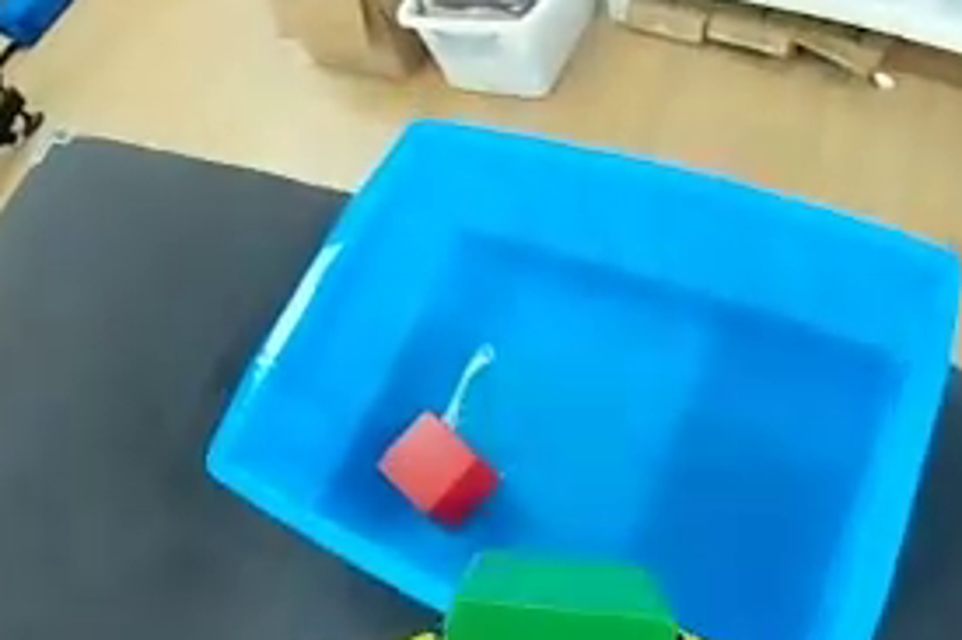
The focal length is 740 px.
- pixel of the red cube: (439, 470)
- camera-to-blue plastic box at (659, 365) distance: 11.8 in
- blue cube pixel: no blue cube in view
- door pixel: not in the image
